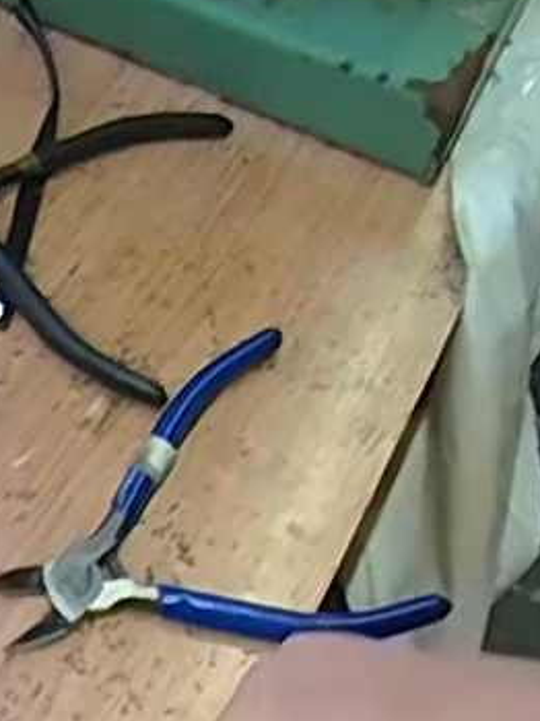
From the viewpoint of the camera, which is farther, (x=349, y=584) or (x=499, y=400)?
(x=349, y=584)

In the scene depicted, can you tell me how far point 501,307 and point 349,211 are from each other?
6.4cm

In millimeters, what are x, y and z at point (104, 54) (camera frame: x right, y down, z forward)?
(-65, -121, 458)

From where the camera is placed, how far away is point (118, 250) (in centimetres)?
41.0

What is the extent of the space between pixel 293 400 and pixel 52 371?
0.078 m

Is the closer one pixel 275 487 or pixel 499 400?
pixel 275 487

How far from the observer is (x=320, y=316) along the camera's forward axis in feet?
1.342

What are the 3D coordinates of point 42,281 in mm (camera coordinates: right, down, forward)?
(-77, -27, 398)

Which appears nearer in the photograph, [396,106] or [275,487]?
[275,487]

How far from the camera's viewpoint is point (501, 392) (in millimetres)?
442

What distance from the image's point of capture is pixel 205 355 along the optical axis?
1.295 ft

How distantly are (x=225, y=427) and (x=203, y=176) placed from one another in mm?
106

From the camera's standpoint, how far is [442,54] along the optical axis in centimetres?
42.3

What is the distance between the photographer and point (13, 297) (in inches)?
15.05

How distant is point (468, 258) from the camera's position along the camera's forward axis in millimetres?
424

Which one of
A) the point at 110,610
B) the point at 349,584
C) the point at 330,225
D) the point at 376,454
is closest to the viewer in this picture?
the point at 110,610

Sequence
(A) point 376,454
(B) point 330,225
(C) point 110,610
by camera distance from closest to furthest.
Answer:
1. (C) point 110,610
2. (A) point 376,454
3. (B) point 330,225

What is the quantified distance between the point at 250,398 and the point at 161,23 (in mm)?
150

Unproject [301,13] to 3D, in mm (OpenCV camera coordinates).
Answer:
(12, -125, 421)

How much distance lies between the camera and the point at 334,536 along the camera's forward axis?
370 millimetres

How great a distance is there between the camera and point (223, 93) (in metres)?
0.452

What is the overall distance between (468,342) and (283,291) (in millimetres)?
68

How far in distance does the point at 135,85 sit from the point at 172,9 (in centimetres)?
4.1
